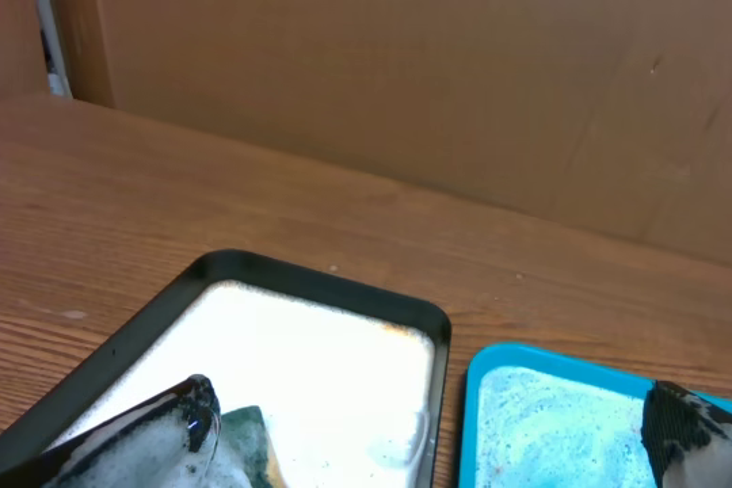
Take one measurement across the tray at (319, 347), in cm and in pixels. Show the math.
True size ≈ 20.9 cm
Edge pixels: (86, 359), (443, 377)
Apparent size = √((443 − 86)² + (377 − 359)²) = 357 px
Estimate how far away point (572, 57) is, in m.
0.519
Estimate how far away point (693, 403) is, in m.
0.080
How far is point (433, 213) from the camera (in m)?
0.558
